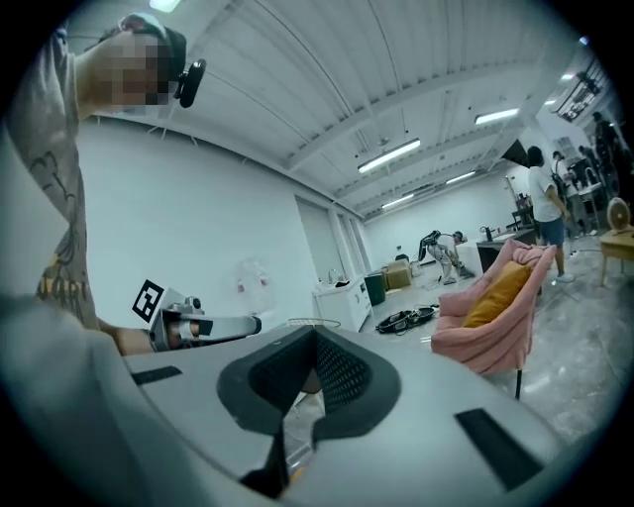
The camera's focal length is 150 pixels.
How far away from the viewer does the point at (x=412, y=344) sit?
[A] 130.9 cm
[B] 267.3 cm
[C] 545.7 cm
A
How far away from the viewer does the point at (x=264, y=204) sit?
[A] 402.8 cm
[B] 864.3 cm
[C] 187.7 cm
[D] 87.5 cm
C
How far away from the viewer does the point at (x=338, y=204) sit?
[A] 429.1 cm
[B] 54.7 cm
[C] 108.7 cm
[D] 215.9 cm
A
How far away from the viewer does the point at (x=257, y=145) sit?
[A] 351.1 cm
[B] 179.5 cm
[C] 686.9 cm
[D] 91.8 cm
B
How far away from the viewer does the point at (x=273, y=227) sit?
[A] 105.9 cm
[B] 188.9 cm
B
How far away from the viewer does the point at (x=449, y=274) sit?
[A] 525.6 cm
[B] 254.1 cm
B
